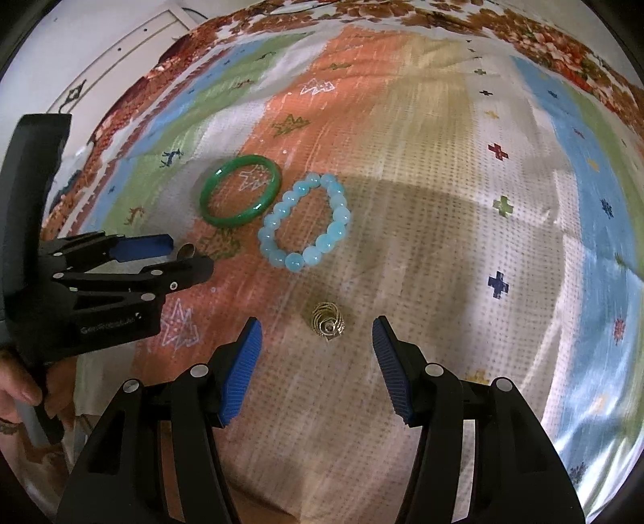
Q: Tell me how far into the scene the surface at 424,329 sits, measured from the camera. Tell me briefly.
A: 12.3 centimetres from the camera.
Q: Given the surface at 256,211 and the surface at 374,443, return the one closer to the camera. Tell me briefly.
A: The surface at 374,443, by the look of it.
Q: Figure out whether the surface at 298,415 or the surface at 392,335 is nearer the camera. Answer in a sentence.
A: The nearer one is the surface at 392,335.
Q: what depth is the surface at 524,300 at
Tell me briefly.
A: About 11.0 centimetres from the camera.
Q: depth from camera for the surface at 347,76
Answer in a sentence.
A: It's roughly 23.0 centimetres from the lens.
